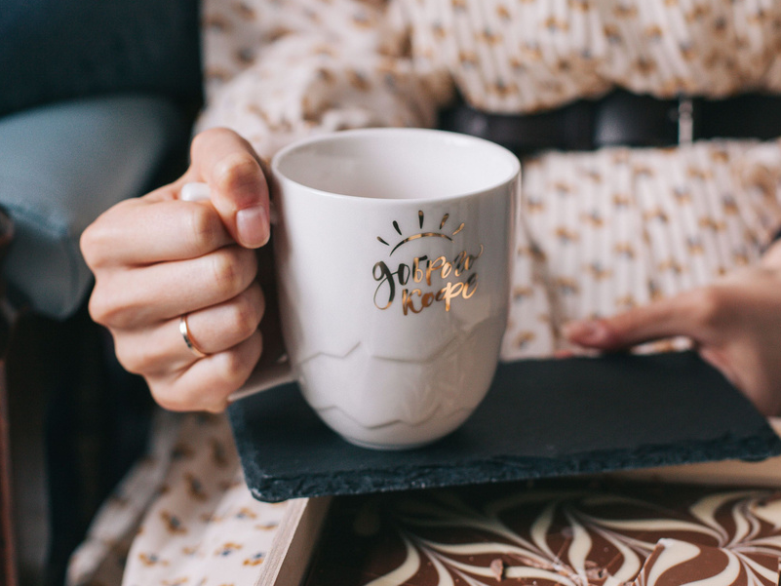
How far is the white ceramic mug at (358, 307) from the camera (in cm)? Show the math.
Endpoints: (375, 128), (375, 449)
Actual size: about 14.8 cm
Size in pixels = 449 - 128 = 321 px
Focal length: about 820 px
Distance = focal length * actual size / size in pixels = 820 * 14.8 / 321 = 37.8 cm
